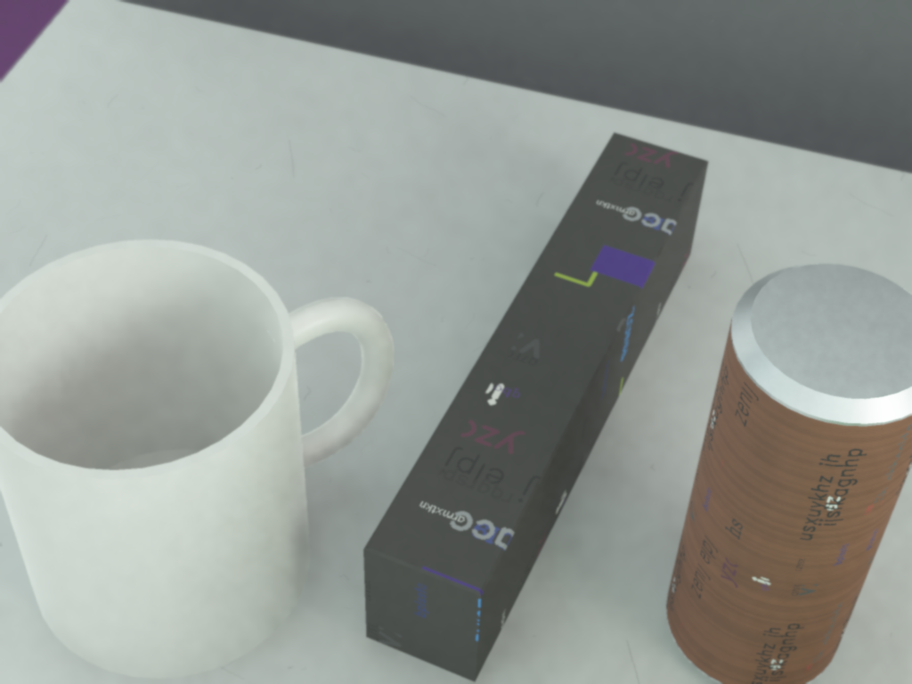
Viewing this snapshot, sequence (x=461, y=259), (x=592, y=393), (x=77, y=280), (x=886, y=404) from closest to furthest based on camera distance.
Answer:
(x=886, y=404) → (x=77, y=280) → (x=592, y=393) → (x=461, y=259)

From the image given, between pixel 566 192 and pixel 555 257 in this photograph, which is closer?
pixel 555 257

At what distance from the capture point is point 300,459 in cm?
44.0

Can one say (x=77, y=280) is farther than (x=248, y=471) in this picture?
Yes

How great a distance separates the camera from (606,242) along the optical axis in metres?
0.513

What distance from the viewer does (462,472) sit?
0.446 metres

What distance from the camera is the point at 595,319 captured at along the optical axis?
489mm

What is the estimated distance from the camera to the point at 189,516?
0.398 meters

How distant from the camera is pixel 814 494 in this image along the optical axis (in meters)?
0.377

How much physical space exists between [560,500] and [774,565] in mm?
100

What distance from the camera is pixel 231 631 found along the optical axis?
44.6 centimetres

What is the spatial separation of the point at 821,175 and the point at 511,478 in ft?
0.777

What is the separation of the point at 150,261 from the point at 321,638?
0.409 ft

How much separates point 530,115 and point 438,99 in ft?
0.129

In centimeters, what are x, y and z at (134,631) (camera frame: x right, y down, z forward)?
(-9.1, 8.2, 43.3)

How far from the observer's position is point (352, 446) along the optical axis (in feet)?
1.683

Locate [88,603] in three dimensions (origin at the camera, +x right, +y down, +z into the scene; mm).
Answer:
(-103, 73, 427)

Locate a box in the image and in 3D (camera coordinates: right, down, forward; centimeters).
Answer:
[531, 411], at (2.3, 2.1, 46.2)
